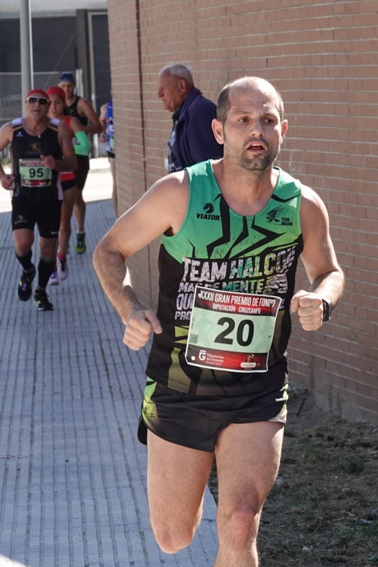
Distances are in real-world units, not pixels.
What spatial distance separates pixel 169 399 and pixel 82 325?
23.5 feet

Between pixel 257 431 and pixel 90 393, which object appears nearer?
pixel 257 431

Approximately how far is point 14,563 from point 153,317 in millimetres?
1974

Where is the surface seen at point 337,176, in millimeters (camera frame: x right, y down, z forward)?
(920, -660, 7864)

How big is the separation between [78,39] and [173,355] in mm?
35674

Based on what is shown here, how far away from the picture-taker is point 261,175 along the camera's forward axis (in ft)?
13.9

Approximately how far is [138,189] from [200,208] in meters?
8.08

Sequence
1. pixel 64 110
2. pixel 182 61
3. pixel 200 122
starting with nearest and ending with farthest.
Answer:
pixel 200 122 < pixel 182 61 < pixel 64 110

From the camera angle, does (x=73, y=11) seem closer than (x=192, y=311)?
No

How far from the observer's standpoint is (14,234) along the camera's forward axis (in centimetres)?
1186

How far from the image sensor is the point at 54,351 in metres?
10.3

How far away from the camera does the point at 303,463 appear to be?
23.4 feet

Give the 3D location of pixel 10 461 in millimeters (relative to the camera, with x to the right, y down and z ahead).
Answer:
(-1029, 1024, 7249)

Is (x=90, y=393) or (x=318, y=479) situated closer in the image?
(x=318, y=479)

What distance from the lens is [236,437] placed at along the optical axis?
13.9 ft

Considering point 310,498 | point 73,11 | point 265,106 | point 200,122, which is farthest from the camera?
point 73,11

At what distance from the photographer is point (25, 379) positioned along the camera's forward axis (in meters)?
9.38

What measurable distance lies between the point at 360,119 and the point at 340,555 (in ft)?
9.46

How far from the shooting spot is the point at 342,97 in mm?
7709

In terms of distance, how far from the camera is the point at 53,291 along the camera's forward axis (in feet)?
43.6

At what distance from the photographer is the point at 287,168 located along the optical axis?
8.49 metres

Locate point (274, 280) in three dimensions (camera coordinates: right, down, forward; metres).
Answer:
(0.29, -0.01, 4.30)

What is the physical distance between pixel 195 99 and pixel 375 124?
147 centimetres
